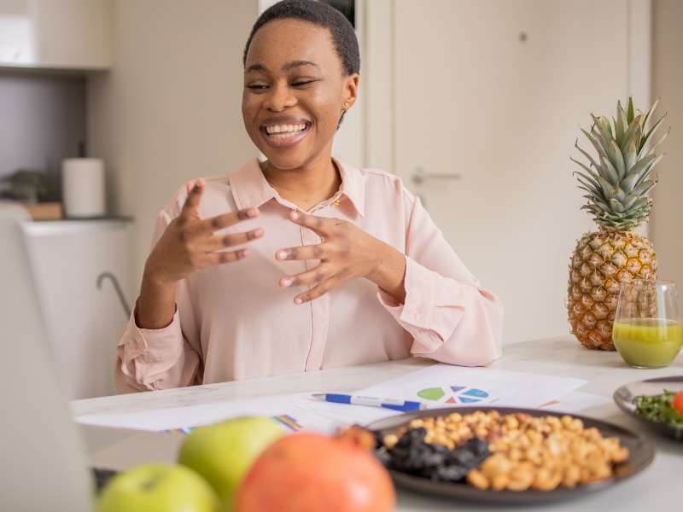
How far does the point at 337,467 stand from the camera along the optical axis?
0.54 metres

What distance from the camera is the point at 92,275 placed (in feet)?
11.5

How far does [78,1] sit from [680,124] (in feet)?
8.46

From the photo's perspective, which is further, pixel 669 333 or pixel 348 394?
pixel 669 333

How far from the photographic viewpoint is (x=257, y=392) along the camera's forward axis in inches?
52.9

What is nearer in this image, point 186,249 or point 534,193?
point 186,249

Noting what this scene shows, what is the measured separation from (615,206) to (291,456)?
4.52 feet

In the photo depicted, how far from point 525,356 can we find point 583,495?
0.89 metres

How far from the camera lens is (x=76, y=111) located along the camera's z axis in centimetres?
384

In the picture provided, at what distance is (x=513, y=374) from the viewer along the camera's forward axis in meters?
1.49

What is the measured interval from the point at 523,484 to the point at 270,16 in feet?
3.74

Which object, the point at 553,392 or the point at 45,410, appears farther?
the point at 553,392

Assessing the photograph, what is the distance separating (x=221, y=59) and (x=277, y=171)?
153 cm

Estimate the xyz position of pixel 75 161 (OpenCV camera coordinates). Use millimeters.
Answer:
(-1141, -405, 3584)

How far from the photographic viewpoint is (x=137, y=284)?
3627 millimetres

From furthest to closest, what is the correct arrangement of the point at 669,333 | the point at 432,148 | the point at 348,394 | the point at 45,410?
the point at 432,148, the point at 669,333, the point at 348,394, the point at 45,410

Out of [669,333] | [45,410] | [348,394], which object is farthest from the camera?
[669,333]

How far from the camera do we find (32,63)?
341 centimetres

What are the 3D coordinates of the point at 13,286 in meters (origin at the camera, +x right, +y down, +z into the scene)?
(-0.21, 0.02, 0.54)

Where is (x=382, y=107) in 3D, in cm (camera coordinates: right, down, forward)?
(17, -60, 343)

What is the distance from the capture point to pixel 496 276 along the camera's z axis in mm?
3673

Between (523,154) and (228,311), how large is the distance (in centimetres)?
239

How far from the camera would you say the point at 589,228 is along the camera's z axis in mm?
3914
